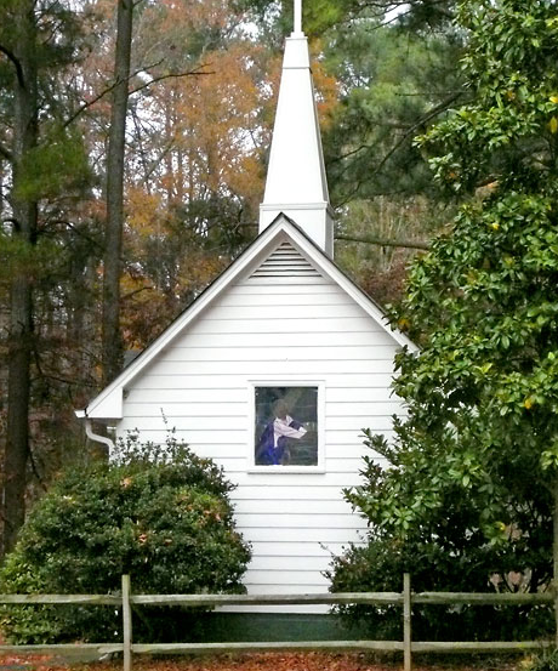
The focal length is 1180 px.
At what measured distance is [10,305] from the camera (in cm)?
1694

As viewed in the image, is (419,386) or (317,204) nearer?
(419,386)

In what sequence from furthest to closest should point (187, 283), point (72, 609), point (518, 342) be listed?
point (187, 283) → point (72, 609) → point (518, 342)

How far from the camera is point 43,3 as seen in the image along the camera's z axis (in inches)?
617

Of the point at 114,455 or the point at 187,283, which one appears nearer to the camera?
the point at 114,455

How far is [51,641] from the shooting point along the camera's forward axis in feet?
36.8

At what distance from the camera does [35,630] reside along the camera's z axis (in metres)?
11.1

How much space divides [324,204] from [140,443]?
9.53 ft

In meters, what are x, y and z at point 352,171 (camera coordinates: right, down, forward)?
(0.99, -2.22, 15.96)

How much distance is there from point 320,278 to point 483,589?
309cm

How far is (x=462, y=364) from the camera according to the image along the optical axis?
28.9 ft

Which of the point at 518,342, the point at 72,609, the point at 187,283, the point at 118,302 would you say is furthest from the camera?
the point at 187,283

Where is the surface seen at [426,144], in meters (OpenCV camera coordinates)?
(1.17, -1.51, 9.37)

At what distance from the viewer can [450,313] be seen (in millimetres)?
9235

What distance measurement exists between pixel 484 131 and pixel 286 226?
2.29 meters

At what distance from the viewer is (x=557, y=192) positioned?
9024mm

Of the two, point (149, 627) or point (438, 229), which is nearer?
point (149, 627)

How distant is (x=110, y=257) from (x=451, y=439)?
772cm

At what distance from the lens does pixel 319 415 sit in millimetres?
10690

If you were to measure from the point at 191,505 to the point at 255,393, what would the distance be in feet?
4.09

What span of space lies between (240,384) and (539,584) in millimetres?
3166

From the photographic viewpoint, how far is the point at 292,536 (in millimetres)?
10721

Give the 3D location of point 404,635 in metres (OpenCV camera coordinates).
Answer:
(1.01, 2.41, 9.50)
